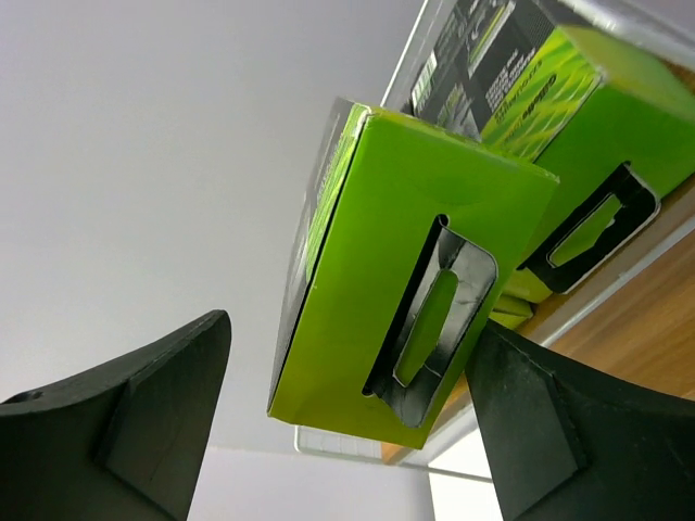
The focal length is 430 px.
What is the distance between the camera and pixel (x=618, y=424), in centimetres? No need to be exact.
6

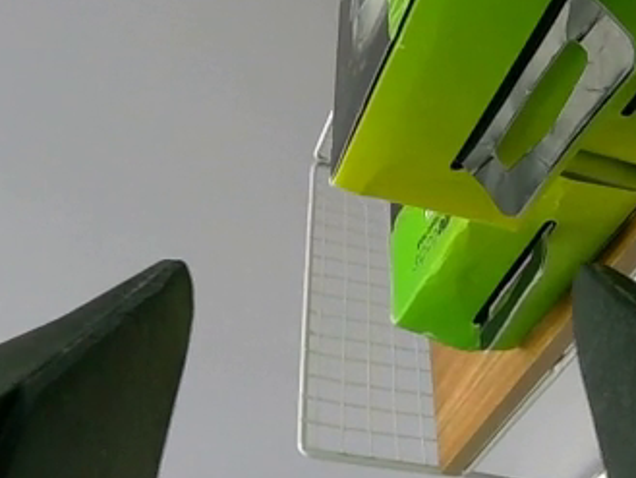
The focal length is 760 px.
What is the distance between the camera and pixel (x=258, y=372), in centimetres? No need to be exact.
75

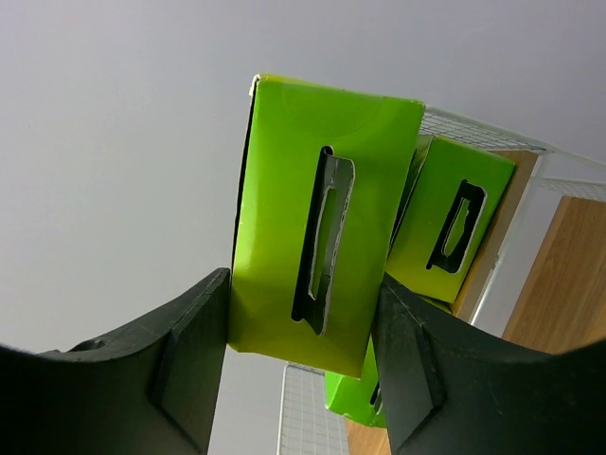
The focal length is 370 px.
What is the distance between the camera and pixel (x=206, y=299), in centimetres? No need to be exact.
11

